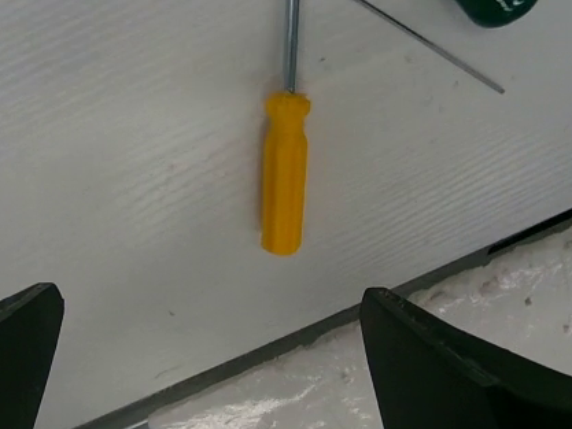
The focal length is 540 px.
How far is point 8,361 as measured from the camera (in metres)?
0.11

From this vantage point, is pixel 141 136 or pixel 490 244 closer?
pixel 141 136

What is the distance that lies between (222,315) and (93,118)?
0.11 metres

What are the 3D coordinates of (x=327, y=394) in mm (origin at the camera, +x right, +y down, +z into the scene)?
(22, 97, 289)

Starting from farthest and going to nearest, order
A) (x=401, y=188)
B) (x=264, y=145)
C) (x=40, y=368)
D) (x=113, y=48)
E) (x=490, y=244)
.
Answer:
(x=490, y=244) → (x=401, y=188) → (x=264, y=145) → (x=113, y=48) → (x=40, y=368)

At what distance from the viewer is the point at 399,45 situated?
219 millimetres

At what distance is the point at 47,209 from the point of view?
210 mm

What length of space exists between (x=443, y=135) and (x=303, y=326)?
11.2 cm

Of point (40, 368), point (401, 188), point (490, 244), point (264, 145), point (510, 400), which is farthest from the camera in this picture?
point (490, 244)

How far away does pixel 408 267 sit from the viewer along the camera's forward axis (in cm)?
26.8

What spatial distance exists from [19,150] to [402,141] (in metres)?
0.16

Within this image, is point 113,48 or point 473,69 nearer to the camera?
point 113,48

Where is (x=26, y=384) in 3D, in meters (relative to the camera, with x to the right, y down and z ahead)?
(-0.061, 0.040, 0.119)

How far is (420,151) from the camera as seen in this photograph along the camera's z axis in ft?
0.79

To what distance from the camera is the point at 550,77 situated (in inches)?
9.51

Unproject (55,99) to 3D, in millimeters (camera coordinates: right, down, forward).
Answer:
(-86, -43, 193)

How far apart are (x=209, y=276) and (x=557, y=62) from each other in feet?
0.57

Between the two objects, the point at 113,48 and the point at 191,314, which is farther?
the point at 191,314

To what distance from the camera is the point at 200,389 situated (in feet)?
0.89

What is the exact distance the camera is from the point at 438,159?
9.68 inches

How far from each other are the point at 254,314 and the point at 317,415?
80 millimetres

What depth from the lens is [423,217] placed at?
25.8cm
